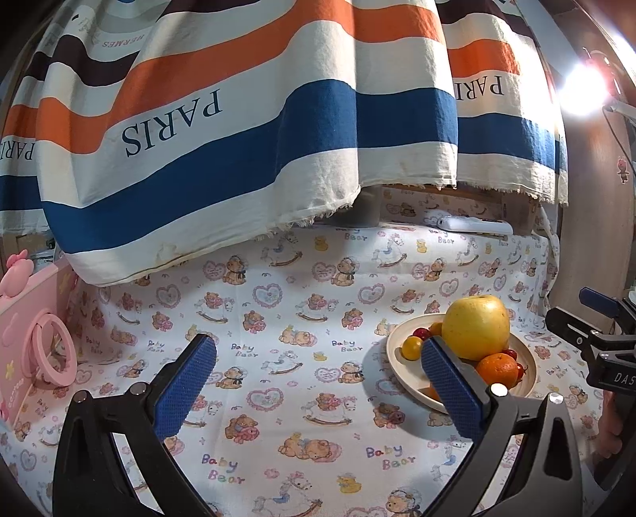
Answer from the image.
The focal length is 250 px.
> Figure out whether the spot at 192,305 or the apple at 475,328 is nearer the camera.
apple at 475,328
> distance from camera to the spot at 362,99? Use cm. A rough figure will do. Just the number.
22
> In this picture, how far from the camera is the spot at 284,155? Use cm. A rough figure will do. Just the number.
19
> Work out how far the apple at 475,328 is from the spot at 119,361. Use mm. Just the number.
443
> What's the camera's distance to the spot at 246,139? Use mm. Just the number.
208
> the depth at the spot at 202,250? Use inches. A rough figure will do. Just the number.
9
